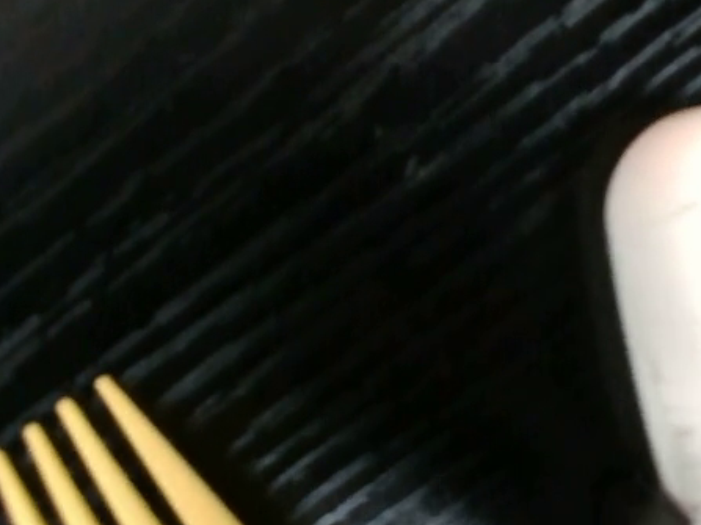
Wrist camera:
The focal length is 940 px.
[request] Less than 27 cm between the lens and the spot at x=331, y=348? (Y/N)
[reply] Y.
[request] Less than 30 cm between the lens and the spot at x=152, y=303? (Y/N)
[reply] Y.
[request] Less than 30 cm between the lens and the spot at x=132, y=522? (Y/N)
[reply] Y.
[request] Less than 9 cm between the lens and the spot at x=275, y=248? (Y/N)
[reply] N.
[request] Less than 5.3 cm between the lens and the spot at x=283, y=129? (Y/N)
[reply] N.
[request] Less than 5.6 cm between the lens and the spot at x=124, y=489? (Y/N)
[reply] N.
